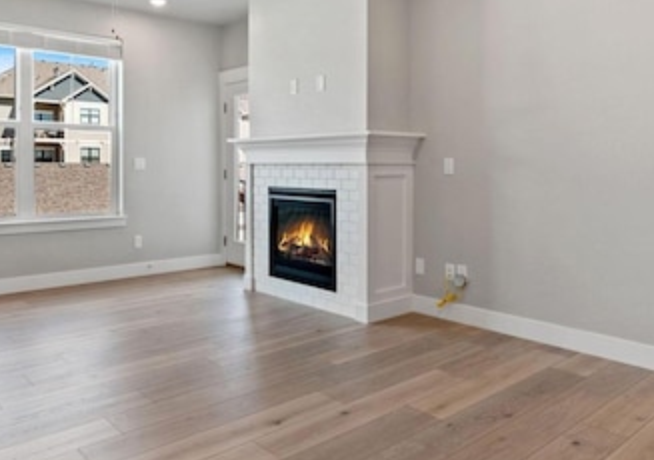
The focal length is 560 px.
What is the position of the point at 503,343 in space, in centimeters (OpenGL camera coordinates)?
(110, -71, -384)

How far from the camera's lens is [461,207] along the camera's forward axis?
4.27 metres

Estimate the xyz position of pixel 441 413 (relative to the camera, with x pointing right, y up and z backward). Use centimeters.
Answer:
(50, -83, -274)

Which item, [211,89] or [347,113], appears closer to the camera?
[347,113]

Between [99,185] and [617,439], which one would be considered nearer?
[617,439]

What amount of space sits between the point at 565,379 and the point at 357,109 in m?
2.21

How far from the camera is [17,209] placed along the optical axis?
4.89 m

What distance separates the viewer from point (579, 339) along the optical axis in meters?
3.73

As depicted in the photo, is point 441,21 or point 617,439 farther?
point 441,21

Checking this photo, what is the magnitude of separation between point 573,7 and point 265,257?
301 centimetres

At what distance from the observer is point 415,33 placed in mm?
4414

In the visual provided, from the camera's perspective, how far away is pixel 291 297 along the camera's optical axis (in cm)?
484

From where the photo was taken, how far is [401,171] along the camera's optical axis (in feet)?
14.6

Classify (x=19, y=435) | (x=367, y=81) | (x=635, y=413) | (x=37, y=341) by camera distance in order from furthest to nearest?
(x=367, y=81) > (x=37, y=341) > (x=635, y=413) > (x=19, y=435)

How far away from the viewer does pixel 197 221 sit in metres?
6.22

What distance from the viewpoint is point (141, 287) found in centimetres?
520

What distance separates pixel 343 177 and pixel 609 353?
204 cm

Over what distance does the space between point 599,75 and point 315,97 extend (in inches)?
78.2

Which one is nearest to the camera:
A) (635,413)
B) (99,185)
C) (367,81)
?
(635,413)

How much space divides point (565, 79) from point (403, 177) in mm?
1304

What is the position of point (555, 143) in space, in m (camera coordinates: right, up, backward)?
(1.42, 0.57, -3.77)

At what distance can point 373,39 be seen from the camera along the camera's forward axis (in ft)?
13.7

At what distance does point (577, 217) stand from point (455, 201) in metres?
0.85
